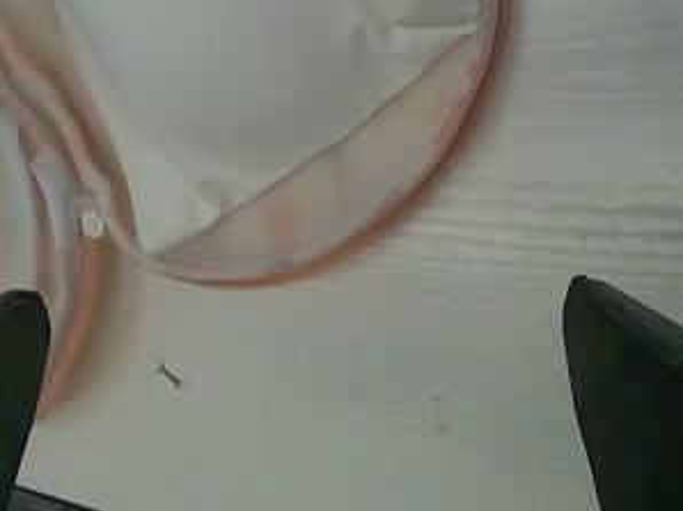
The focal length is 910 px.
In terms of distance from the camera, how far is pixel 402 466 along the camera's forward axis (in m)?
0.294

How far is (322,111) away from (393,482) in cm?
12.2

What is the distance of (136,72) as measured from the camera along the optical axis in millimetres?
303

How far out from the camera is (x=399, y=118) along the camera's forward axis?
0.255 meters

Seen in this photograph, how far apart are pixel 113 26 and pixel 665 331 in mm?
237

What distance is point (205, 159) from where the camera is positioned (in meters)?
0.301

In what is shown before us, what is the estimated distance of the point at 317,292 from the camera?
292mm

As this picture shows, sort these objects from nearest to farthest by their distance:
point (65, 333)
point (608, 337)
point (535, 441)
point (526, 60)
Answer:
point (608, 337) < point (526, 60) < point (535, 441) < point (65, 333)

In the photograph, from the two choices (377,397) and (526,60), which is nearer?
(526,60)

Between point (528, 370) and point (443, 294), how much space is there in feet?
0.104

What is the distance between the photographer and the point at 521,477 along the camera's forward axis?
269mm

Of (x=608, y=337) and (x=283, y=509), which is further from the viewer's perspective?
(x=283, y=509)

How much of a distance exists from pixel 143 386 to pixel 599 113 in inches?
8.36

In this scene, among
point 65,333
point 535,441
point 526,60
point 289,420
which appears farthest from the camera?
point 65,333

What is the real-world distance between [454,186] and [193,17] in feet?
0.332

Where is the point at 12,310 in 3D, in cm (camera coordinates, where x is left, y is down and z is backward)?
(4.9, 0.8, -13.4)

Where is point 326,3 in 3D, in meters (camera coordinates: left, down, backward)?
(0.004, -0.072, -0.255)

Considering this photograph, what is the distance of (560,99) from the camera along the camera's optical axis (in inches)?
8.93

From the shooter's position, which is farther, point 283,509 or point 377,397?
point 283,509

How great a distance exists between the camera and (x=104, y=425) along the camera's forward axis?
37.9cm

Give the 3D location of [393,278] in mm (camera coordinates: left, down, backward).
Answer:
(-15, 7, -273)

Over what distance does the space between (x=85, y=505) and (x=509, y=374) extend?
22.8cm

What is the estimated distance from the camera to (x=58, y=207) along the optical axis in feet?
1.121
